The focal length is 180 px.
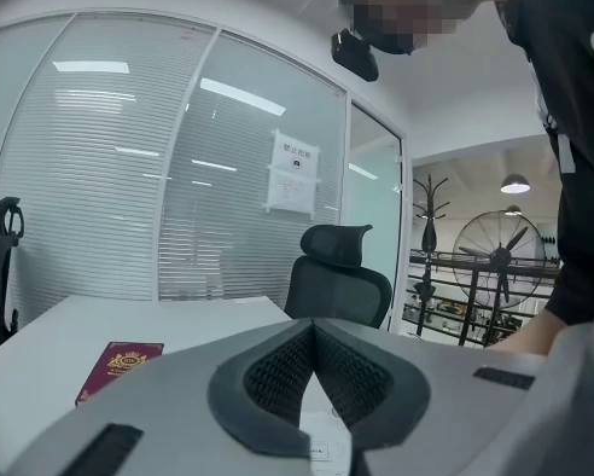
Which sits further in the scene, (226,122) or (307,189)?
(307,189)

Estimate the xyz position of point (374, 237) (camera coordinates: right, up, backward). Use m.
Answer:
(0.692, 0.001, -1.534)

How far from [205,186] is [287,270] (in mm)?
641

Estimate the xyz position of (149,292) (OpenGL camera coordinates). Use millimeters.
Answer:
(-699, -265, -726)

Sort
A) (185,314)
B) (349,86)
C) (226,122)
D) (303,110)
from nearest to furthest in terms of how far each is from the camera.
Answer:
(185,314) → (226,122) → (303,110) → (349,86)

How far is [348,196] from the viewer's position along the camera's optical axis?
1263 millimetres

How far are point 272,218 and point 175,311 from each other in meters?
0.651

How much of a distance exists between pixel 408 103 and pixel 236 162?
2266 millimetres

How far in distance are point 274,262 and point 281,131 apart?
77.8cm

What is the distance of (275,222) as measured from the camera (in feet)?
3.351

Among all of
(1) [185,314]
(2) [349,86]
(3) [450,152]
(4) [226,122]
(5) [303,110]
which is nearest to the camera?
(1) [185,314]

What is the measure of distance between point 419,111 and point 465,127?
2.039 feet

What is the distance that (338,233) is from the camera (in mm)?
631

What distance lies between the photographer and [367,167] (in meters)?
1.417

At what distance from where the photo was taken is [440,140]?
146.8cm

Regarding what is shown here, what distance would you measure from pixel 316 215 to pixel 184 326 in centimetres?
91.8

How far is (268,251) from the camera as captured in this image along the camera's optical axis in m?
1.014

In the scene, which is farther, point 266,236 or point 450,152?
point 450,152

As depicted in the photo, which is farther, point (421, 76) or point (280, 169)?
point (421, 76)

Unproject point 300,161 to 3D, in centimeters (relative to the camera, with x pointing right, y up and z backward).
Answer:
(1.4, 46.7, -105.2)

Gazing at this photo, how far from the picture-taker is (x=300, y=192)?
107.5 centimetres

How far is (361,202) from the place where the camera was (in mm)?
1400

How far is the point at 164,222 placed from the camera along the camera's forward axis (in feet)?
2.463
